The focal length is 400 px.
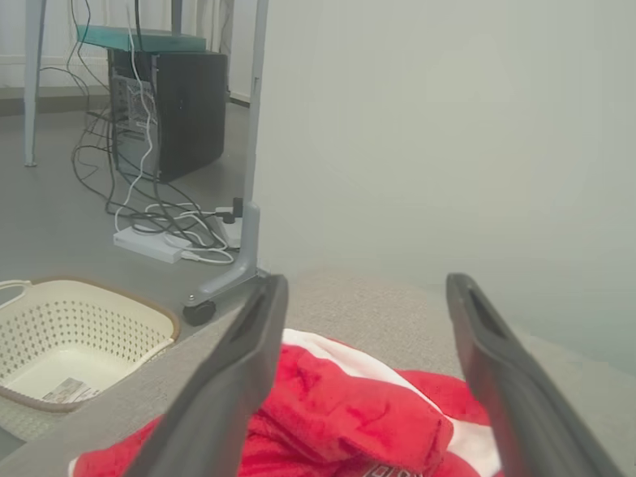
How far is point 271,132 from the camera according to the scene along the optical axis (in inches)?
33.13

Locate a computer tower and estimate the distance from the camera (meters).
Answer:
(168,113), 1.482 meters

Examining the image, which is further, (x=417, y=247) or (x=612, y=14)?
(x=417, y=247)

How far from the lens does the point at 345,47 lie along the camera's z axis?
0.70 metres

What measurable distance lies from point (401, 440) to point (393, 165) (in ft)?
1.93

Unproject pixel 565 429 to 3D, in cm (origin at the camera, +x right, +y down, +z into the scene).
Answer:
(3.9, 3.0, 5.7)

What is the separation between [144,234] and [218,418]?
4.151ft

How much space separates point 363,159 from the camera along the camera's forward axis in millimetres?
744

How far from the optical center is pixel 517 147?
1.934 ft

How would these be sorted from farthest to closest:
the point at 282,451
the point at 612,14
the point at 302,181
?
the point at 302,181 > the point at 612,14 > the point at 282,451

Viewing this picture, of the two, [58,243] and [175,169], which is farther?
[175,169]

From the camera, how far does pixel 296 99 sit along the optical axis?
30.95 inches

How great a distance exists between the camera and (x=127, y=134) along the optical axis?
1.49 metres

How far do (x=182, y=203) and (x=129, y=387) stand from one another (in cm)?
128.2

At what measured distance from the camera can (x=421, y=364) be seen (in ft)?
1.06

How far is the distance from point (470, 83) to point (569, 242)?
29.5 centimetres

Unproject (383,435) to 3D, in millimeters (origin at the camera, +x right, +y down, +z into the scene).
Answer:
(31, 93, 182)

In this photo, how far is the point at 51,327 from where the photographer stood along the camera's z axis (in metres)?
0.78
